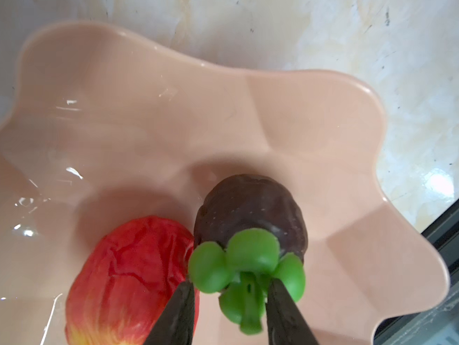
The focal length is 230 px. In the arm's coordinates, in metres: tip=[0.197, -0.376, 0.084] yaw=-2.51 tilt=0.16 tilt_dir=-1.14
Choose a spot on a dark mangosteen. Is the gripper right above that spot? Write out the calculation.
Dark mangosteen: at (247, 208)
Spot straight below the gripper: (226, 297)
Error right in the image ≈ 0.010 m
Error up in the image ≈ 0.027 m
Image right, in the arm's axes = (cos(yaw), sin(yaw)) = (cos(-2.51), sin(-2.51)) = (-0.807, -0.590)
Image up, in the arm's axes = (-sin(yaw), cos(yaw)) = (0.590, -0.807)
Move = error right × image right + error up × image up = 0.010 × (-0.807, -0.590) + 0.027 × (0.590, -0.807) = (0.008, -0.028) m
Goal = tip + move = (0.197, -0.376) + (0.008, -0.028) = (0.205, -0.404) m
Length of the move = √(0.008² + (-0.028)²) = 0.029 m
Lined up (within 0.02 m)? 0.029 ≥ 0.02, so no
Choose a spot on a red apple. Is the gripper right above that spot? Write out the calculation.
Red apple: at (124, 289)
Spot straight below the gripper: (226, 297)
Error right in the image ≈ -0.046 m
Error up in the image ≈ -0.007 m, after correcting for the viewing angle (in raw pixels, the point is above the landing spot)
Image right, in the arm's axes = (cos(yaw), sin(yaw)) = (cos(-2.51), sin(-2.51)) = (-0.807, -0.590)
Image up, in the arm's axes = (-sin(yaw), cos(yaw)) = (0.590, -0.807)
Move = error right × image right + error up × image up = -0.046 × (-0.807, -0.590) + (-0.007) × (0.590, -0.807) = (0.033, 0.033) m
Goal = tip + move = (0.197, -0.376) + (0.033, 0.033) = (0.230, -0.343) m
Length of the move = √(0.033² + 0.033²) = 0.047 m
Lined up (within 0.02 m)? 0.047 ≥ 0.02, so no
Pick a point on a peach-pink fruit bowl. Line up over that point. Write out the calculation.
Peach-pink fruit bowl: at (143, 125)
Spot straight below the gripper: (226, 297)
Error right in the image ≈ -0.040 m
Error up in the image ≈ 0.058 m
Image right, in the arm's axes = (cos(yaw), sin(yaw)) = (cos(-2.51), sin(-2.51)) = (-0.807, -0.590)
Image up, in the arm's axes = (-sin(yaw), cos(yaw)) = (0.590, -0.807)
Move = error right × image right + error up × image up = -0.040 × (-0.807, -0.590) + 0.058 × (0.590, -0.807) = (0.067, -0.023) m
Goal = tip + move = (0.197, -0.376) + (0.067, -0.023) = (0.264, -0.399) m
Length of the move = √(0.067² + (-0.023)²) = 0.071 m
Lined up to begin with (within 0.02 m)? 0.071 ≥ 0.02, so no
